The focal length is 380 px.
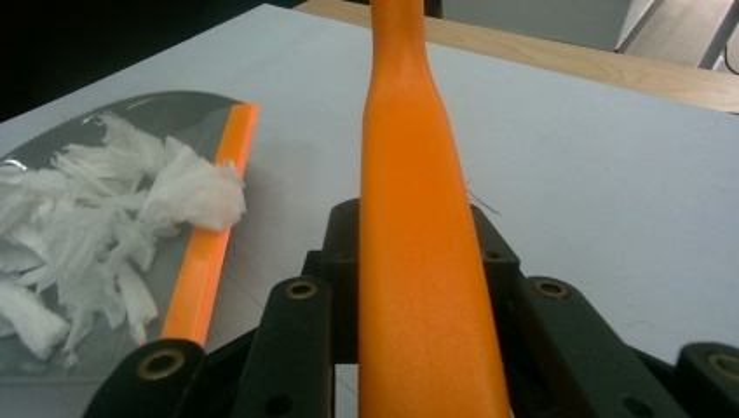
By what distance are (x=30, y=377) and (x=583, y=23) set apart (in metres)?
1.886

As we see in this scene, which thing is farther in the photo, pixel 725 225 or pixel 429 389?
pixel 725 225

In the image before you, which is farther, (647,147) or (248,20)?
(248,20)

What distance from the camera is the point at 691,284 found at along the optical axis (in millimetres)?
179

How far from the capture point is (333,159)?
279 millimetres

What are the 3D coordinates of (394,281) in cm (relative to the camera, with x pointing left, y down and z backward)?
(-0.5, 1.4, -7.3)

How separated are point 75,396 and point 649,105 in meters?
0.394

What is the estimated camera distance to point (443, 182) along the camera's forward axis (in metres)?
0.085

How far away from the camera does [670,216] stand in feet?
0.679

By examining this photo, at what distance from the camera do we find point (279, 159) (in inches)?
11.26

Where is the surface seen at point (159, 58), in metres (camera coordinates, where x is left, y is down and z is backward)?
(0.243, -0.177, -0.439)

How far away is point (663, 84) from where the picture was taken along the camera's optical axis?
32.5cm

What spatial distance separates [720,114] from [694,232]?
0.121 m

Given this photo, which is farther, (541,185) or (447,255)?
(541,185)

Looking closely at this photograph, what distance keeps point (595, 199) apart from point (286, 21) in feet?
1.350

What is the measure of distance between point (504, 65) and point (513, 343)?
32.3 centimetres

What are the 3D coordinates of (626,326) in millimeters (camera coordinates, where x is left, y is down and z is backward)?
(-117, 53, -170)

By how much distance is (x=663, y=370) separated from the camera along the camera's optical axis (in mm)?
64

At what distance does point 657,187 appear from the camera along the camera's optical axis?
0.222m

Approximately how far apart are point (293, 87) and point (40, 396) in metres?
0.283

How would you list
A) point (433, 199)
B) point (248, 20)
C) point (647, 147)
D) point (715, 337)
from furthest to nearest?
1. point (248, 20)
2. point (647, 147)
3. point (715, 337)
4. point (433, 199)

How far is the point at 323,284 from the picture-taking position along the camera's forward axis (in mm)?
77

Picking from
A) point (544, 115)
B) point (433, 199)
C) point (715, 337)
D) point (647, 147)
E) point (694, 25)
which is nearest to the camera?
point (433, 199)
